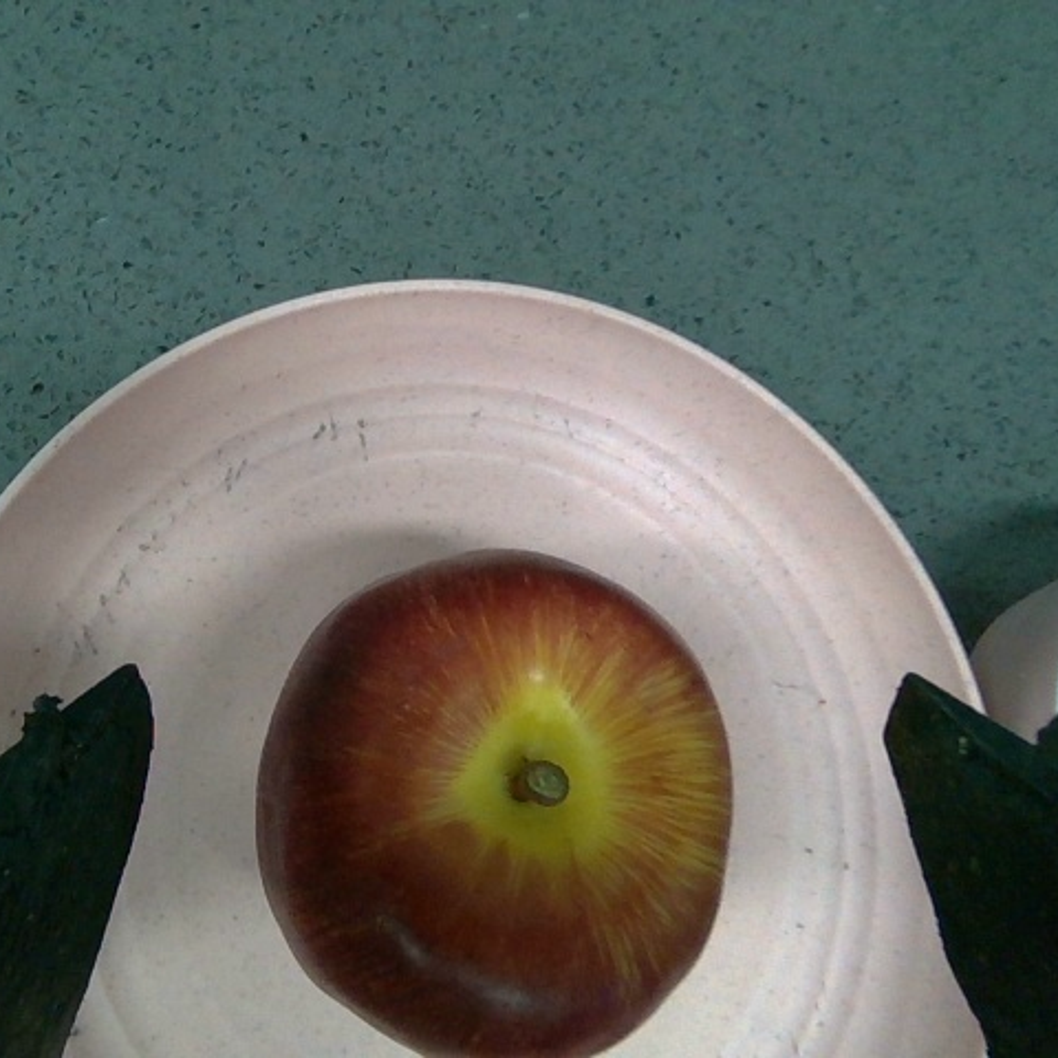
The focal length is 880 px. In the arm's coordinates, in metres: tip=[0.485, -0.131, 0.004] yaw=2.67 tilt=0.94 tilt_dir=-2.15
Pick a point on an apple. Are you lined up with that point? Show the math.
Apple: pixel (497, 805)
Spot straight below the gripper: (474, 738)
Gap right in the image ≈ 0.003 m
Gap up in the image ≈ -0.008 m
Image right, in the arm's axes = (cos(yaw), sin(yaw)) = (cos(2.67), sin(2.67)) = (-0.891, 0.454)
Image up, in the arm's axes = (-sin(yaw), cos(yaw)) = (-0.454, -0.891)
Move = gap right * image right + gap up * image up = 0.003 * (-0.891, 0.454) + (-0.008) * (-0.454, -0.891) = (0.001, 0.008) m
New position = tip + move = (0.485, -0.131) + (0.001, 0.008) = (0.486, -0.123) m
Length of the move = sqrt(0.001^2 + 0.008^2) = 0.008 m
Lined up (within 0.02 m)? 0.008 < 0.02, so yes
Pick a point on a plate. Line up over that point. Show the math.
Plate: pixel (450, 419)
Spot straight below the gripper: (474, 738)
Gap right in the image ≈ 0.006 m (as if seen from straight overhead; perspective puts the point's pixel left of the landing spot)
Gap up in the image ≈ 0.084 m
Image right, in the arm's axes = (cos(yaw), sin(yaw)) = (cos(2.67), sin(2.67)) = (-0.891, 0.454)
Image up, in the arm's axes = (-sin(yaw), cos(yaw)) = (-0.454, -0.891)
Move = gap right * image right + gap up * image up = 0.006 * (-0.891, 0.454) + 0.084 * (-0.454, -0.891) = (-0.043, -0.072) m
New position = tip + move = (0.485, -0.131) + (-0.043, -0.072) = (0.442, -0.203) m
Length of the move = sqrt((-0.043)^2 + (-0.072)^2) = 0.084 m
Lined up before moving (within 0.02 m)? 0.084 >= 0.02, so no
